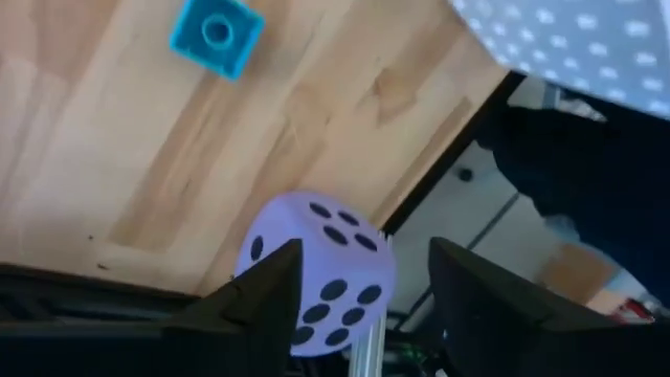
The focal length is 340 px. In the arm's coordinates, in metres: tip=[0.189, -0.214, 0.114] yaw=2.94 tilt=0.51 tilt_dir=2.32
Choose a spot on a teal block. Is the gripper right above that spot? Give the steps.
Teal block: pixel (217, 34)
Going straight down, the gripper lands at: (268, 110)
Offset right in the image ≈ -0.022 m
Offset up in the image ≈ 0.049 m
Image right, in the arm's axes = (cos(yaw), sin(yaw)) = (cos(2.94), sin(2.94)) = (-0.980, 0.200)
Image up, in the arm's axes = (-sin(yaw), cos(yaw)) = (-0.200, -0.980)
Move = offset right × image right + offset up × image up = -0.022 × (-0.980, 0.200) + 0.049 × (-0.200, -0.980) = (0.012, -0.052) m
New position = tip + move = (0.189, -0.214) + (0.012, -0.052) = (0.201, -0.266) m
Length of the move = √(0.012² + (-0.052)²) = 0.053 m
Lined up (within 0.02 m)? 0.053 ≥ 0.02, so no
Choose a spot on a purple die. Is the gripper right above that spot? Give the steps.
Purple die: pixel (319, 273)
Going straight down, the gripper lands at: (268, 110)
Offset right in the image ≈ -0.001 m
Offset up in the image ≈ -0.061 m
Image right, in the arm's axes = (cos(yaw), sin(yaw)) = (cos(2.94), sin(2.94)) = (-0.980, 0.200)
Image up, in the arm's axes = (-sin(yaw), cos(yaw)) = (-0.200, -0.980)
Move = offset right × image right + offset up × image up = -0.001 × (-0.980, 0.200) + (-0.061) × (-0.200, -0.980) = (0.013, 0.060) m
New position = tip + move = (0.189, -0.214) + (0.013, 0.060) = (0.202, -0.154) m
Length of the move = √(0.013² + 0.060²) = 0.061 m
Lined up (within 0.02 m)? 0.061 ≥ 0.02, so no
